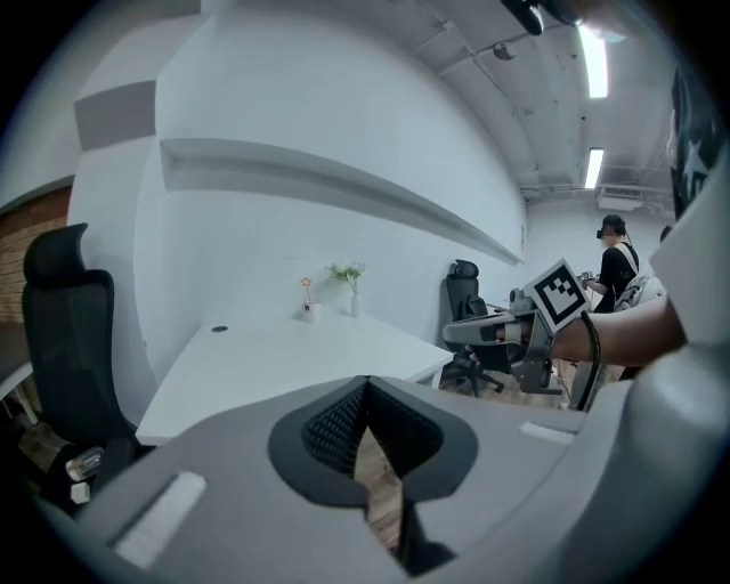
### Find the depth of the cup at (309,308). A rough figure will do.
725 mm.

### How long would a straight line from the cup at (309,308) to point (289,276) be? A rough figure will do.
188 mm.

### Which is the closer of the two, point (289,276) or point (386,386)?
Point (386,386).

### Looking at this photo, what's the depth of point (292,353)? A rough figure will do.
481 mm.

